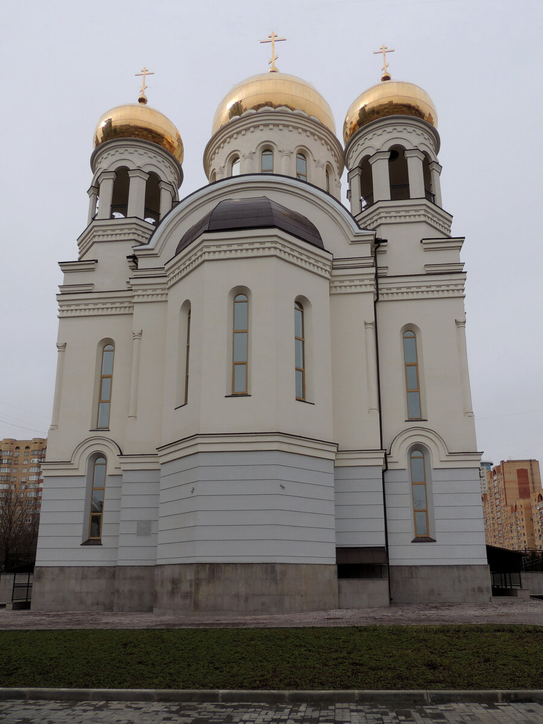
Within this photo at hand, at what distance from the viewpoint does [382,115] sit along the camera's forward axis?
1909cm

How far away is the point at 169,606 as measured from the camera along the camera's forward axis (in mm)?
11898

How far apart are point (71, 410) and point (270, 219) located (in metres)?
6.86

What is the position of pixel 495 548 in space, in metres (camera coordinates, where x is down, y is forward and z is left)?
(4.85, 16.92, -5.83)

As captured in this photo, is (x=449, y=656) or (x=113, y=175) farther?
(x=113, y=175)

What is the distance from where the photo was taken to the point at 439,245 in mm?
16688

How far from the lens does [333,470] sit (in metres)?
13.3

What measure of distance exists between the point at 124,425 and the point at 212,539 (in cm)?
479

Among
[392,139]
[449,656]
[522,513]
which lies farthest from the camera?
[522,513]

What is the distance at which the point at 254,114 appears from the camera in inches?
755

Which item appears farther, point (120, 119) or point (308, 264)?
point (120, 119)

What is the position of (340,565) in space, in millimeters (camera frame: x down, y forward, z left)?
(4227, 13516, -1438)

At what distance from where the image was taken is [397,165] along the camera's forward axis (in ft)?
65.3

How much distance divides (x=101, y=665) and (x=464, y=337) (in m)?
11.7

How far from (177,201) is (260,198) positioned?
6516mm

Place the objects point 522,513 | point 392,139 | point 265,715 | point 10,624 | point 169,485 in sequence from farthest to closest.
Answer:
1. point 522,513
2. point 392,139
3. point 169,485
4. point 10,624
5. point 265,715

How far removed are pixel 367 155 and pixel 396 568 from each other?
37.8ft

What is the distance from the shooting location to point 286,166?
1869cm

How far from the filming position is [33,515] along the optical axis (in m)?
51.5

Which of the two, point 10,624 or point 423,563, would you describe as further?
point 423,563

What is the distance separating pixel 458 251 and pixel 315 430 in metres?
6.80

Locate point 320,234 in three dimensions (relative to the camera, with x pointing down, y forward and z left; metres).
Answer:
(-3.09, 15.78, -1.20)

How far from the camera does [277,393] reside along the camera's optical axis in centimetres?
1253
